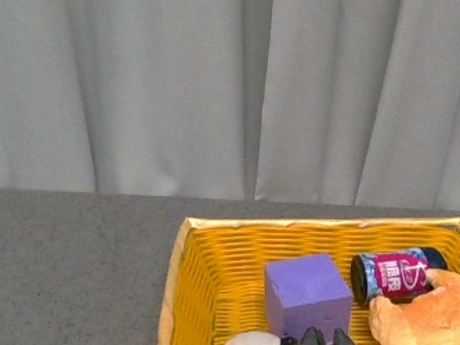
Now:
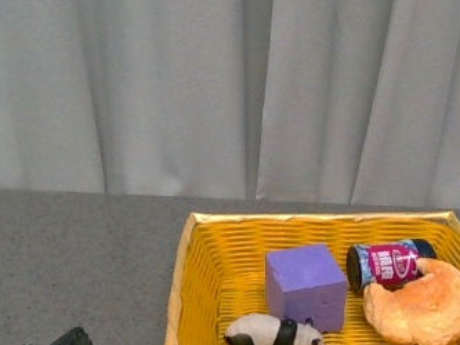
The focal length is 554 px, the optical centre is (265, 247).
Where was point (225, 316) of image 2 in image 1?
[221, 330]
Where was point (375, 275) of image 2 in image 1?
[381, 287]
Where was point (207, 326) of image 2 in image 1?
[202, 343]
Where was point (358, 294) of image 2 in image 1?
[363, 306]
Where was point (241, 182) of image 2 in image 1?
[239, 182]
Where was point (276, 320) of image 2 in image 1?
[276, 339]
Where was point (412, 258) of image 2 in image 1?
[421, 268]
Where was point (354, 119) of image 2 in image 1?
[359, 116]
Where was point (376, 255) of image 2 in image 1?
[382, 266]
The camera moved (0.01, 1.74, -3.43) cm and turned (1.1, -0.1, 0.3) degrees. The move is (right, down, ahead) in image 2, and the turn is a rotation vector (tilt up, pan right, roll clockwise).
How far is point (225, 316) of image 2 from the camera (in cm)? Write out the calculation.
In image 1: (221, 330)
Lens distortion: small
With the camera's turn undone = (221, 330) rotated by (-1.1, 0.1, -0.3) degrees = (222, 341)
Parallax in y = 341 - 316 = 25 px
Pixels from centre = 341 - 247 = 94 px
Depth = (focal length × move down - pixels from centre × move ahead) / parallax = (554 × 1.74 - 94 × (-3.43)) / 25 = (963.96 - (-322.42)) / 25 = 1286.38 / 25 = 51.5 cm
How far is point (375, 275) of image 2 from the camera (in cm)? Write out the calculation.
In image 1: (381, 287)
Lens distortion: small
With the camera's turn undone = (381, 287) rotated by (-1.1, 0.1, -0.3) degrees = (382, 297)
Parallax in y = 297 - 275 = 22 px
Pixels from centre = 297 - 247 = 50 px
Depth = (focal length × move down - pixels from centre × move ahead) / parallax = (554 × 1.74 - 50 × (-3.43)) / 22 = (963.96 - (-171.5)) / 22 = 1135.46 / 22 = 51.6 cm
